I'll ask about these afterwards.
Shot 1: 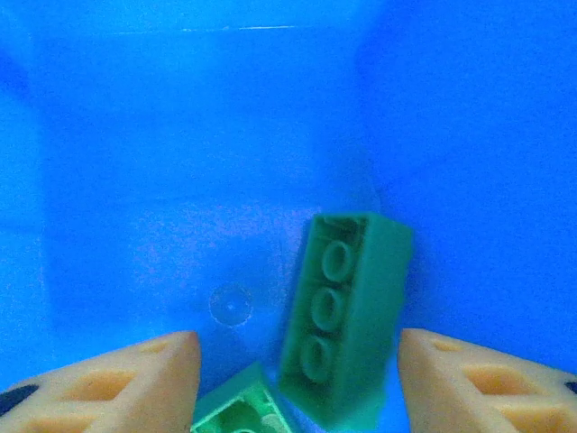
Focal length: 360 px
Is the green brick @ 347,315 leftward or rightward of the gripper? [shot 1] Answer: right
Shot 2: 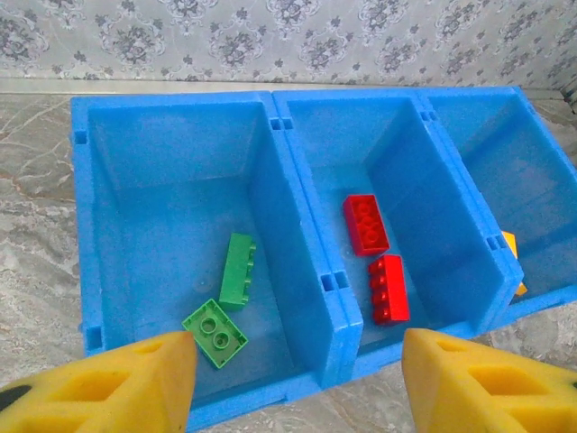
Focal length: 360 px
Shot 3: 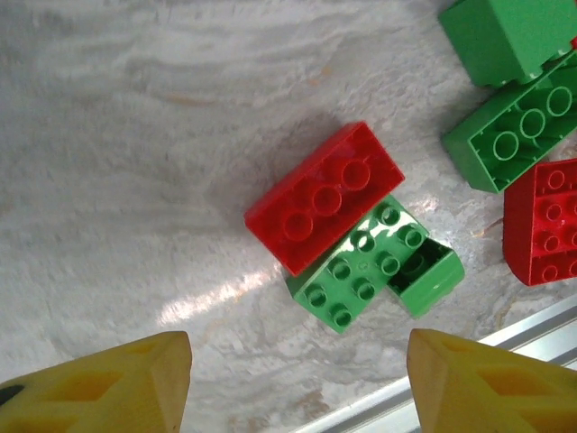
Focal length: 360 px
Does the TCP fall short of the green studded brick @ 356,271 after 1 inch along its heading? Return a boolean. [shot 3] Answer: True
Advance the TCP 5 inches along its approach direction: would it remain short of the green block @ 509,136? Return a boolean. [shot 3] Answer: False
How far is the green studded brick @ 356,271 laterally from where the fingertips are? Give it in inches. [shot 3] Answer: 1.1 right
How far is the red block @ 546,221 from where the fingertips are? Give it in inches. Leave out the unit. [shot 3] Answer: 6.0
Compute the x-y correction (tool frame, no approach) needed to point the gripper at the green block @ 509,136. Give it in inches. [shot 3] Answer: 3.8 right, then 1.4 up
